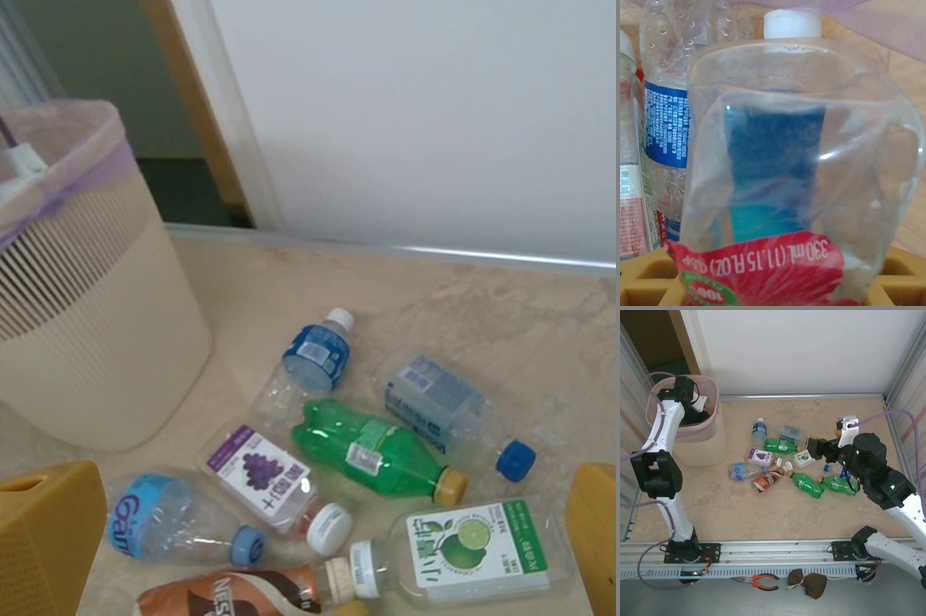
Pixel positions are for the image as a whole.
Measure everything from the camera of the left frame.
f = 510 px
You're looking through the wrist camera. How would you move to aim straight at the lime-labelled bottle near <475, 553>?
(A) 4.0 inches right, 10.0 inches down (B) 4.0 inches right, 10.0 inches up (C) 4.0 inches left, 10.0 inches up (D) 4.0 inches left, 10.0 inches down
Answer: A
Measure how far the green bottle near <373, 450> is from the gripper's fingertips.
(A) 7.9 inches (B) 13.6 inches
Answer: B
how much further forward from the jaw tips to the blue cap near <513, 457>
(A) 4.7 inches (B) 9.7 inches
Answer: B
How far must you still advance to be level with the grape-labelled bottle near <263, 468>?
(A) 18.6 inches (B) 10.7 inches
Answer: B
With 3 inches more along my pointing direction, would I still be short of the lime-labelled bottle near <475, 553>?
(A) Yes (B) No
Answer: A
